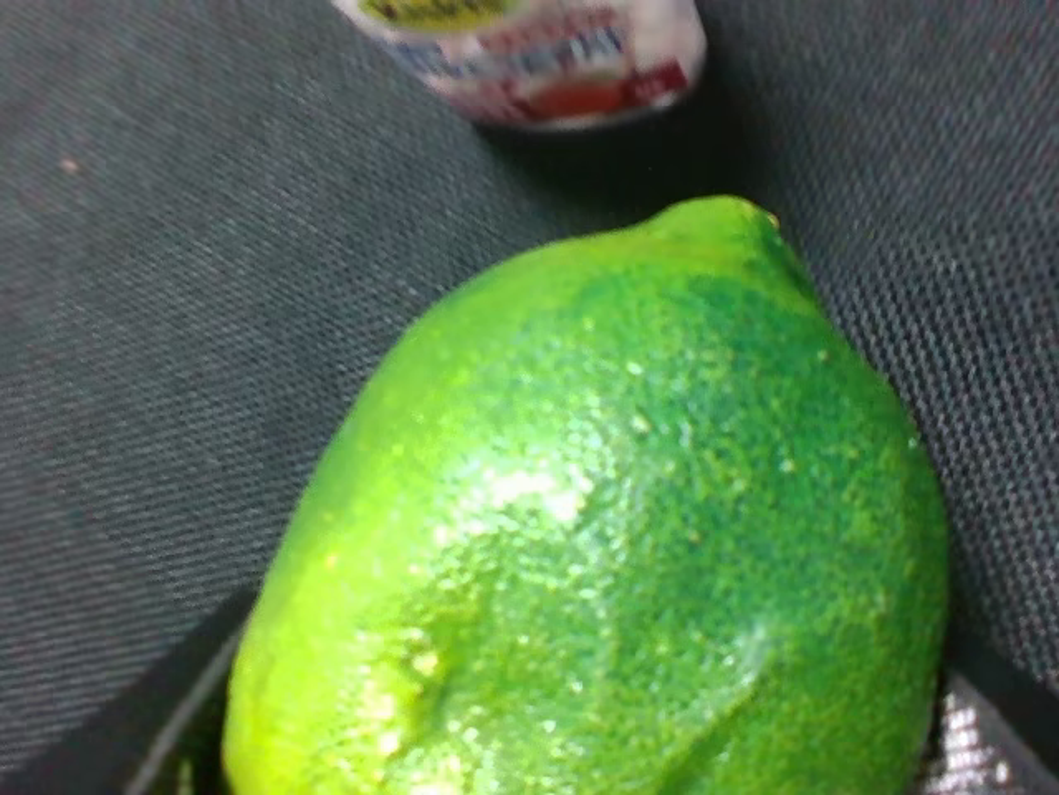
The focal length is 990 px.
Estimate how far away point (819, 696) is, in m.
0.079
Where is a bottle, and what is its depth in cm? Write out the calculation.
Pixel: (531, 65)
Endpoints: (402, 65), (702, 65)
Span in pixels = 702 - 402 = 300 px
Physical span ≈ 4.1 cm
Distance from the camera = focal length · physical span / span in pixels = 990 · 4.1 / 300 = 13.5 cm
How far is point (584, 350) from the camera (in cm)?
8.2
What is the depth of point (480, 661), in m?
0.079
